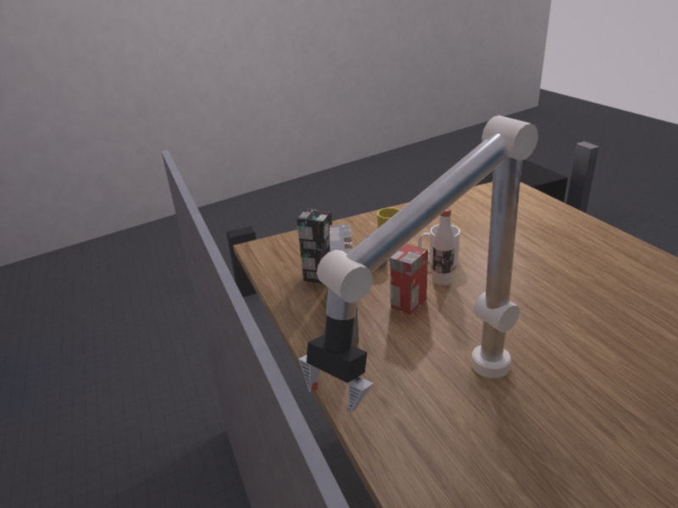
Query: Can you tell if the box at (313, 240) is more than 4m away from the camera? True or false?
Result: false
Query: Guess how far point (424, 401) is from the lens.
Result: 1.15m
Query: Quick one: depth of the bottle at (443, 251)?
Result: 1.49m
